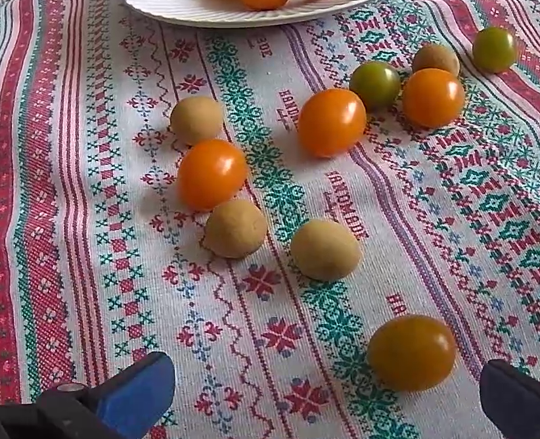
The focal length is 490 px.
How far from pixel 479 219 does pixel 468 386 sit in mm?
83

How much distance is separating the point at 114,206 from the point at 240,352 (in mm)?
99

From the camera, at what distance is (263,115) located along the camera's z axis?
27.1 centimetres

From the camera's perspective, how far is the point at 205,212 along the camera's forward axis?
0.752 ft

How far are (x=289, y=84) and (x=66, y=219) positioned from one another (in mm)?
146

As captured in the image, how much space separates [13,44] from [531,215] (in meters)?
0.387

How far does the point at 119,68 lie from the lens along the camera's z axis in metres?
0.292

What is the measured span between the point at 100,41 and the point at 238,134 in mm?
139

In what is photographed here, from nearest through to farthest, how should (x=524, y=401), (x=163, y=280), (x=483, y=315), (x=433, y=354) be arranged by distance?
(x=524, y=401) < (x=433, y=354) < (x=483, y=315) < (x=163, y=280)

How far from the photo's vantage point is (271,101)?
0.276 meters

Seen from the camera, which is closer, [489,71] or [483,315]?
[483,315]

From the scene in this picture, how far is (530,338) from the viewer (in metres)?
0.176

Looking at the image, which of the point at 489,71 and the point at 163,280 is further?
the point at 489,71

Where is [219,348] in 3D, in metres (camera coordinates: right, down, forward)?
(-0.021, 0.051, 0.190)

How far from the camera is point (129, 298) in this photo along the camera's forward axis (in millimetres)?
204

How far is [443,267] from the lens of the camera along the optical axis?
20.3 centimetres

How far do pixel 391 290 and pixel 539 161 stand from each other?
11.5cm

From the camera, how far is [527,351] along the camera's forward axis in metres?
0.174

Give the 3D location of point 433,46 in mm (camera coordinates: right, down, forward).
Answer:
(93, -101, 261)

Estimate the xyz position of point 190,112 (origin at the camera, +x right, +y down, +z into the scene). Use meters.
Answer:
(-0.041, -0.055, 0.246)

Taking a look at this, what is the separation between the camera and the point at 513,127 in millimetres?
239

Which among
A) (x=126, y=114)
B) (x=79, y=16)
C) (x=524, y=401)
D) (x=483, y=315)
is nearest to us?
(x=524, y=401)

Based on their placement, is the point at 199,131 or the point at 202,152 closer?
the point at 202,152
